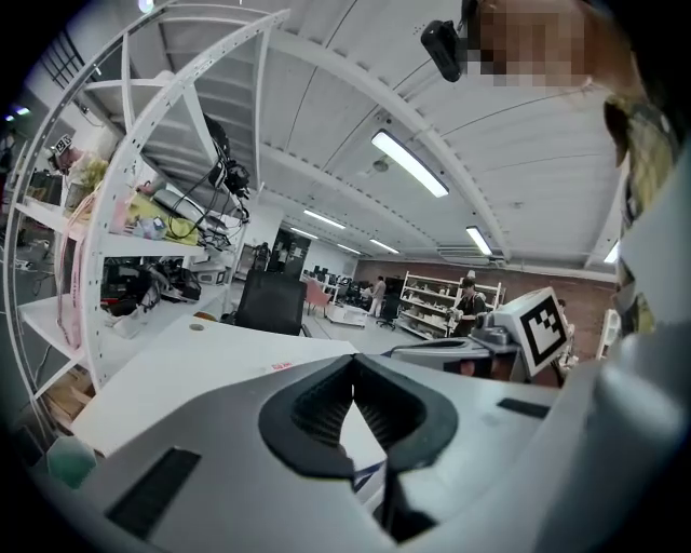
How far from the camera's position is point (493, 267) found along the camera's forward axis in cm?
345.7

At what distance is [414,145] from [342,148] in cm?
103.8

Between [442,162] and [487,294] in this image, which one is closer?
[442,162]

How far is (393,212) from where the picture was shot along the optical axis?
356.6 cm

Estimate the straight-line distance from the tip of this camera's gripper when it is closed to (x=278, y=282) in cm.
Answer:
126.5

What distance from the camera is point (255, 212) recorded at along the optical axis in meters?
4.615

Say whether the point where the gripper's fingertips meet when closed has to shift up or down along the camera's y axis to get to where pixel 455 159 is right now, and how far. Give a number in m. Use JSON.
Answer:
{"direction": "up", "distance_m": 1.465}

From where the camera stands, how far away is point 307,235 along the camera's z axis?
5.221 m

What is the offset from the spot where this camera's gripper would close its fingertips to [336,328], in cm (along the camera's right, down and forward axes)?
(-25.3, 112.4, 336.6)

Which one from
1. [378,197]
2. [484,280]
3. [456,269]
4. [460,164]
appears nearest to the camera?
[460,164]

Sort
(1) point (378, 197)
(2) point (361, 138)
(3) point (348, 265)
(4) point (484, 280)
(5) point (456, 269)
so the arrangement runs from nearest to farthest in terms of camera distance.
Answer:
(2) point (361, 138)
(1) point (378, 197)
(4) point (484, 280)
(5) point (456, 269)
(3) point (348, 265)

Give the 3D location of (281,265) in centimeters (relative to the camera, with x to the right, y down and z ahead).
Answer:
(-211.4, -33.0, 498.0)

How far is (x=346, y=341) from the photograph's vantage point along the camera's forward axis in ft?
2.861

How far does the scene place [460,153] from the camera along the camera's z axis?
146.0cm

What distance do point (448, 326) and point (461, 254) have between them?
199.2 cm

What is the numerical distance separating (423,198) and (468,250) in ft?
7.224

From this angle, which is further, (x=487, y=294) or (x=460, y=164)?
(x=487, y=294)

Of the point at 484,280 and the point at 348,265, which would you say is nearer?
the point at 484,280

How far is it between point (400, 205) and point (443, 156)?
69.52 inches

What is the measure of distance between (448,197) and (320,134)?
225.4 centimetres

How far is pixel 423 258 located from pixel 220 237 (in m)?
5.266

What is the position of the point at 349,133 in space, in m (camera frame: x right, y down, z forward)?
(0.024, -1.887, 1.757)

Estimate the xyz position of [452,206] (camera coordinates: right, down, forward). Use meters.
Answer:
(1.924, -1.256, 2.546)

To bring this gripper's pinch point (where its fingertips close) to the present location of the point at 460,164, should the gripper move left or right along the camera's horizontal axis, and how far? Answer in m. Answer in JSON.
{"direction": "right", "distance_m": 1.418}

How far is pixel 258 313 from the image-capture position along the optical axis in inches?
43.42

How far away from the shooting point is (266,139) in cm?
212.1

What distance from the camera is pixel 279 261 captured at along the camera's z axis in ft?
16.225
